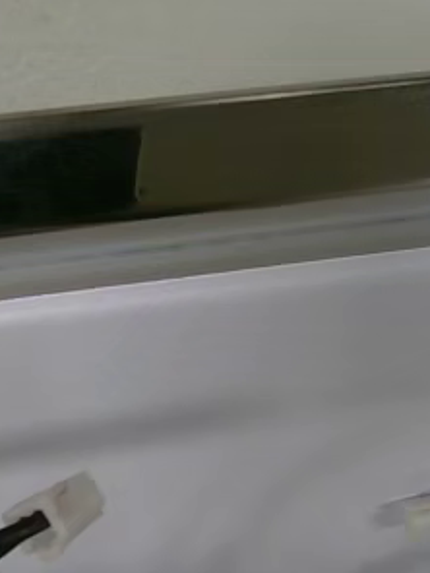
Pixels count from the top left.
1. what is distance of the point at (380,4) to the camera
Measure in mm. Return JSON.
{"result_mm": 115}
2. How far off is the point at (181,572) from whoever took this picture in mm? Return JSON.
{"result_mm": 120}
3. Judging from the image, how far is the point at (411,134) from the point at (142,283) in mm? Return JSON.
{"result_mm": 44}
